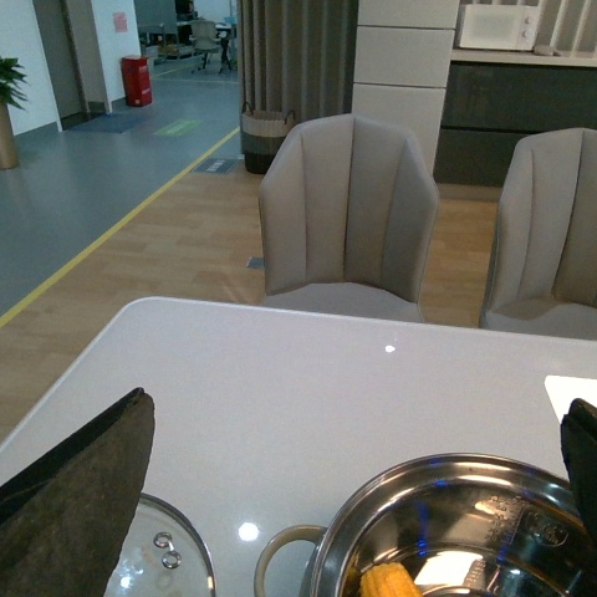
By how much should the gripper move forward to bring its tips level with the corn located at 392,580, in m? Estimated 0.13 m.
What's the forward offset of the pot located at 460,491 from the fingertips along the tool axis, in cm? Roughly 17 cm ahead of the tips.
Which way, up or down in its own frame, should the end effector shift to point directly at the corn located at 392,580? Move the gripper down.
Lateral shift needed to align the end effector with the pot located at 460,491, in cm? Estimate: 10 cm right.
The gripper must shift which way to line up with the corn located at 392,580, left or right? From what I can see, right.
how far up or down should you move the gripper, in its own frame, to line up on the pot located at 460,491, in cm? The gripper should go 23 cm down.
